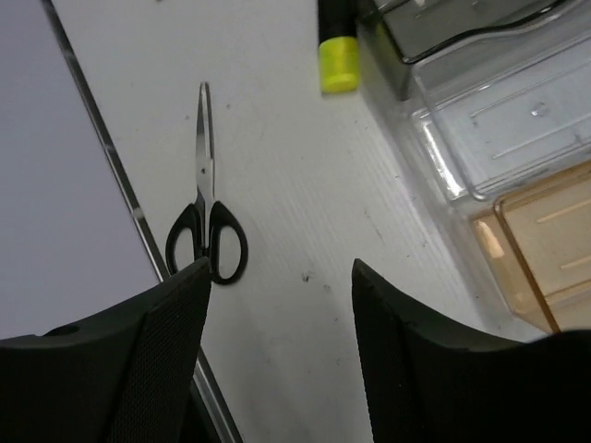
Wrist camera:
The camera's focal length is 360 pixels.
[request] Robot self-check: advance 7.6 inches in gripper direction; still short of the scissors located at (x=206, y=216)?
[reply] No
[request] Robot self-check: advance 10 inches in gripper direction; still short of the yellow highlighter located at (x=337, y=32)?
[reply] No
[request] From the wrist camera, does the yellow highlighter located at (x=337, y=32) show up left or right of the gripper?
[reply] Right
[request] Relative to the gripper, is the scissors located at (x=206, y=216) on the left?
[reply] Yes
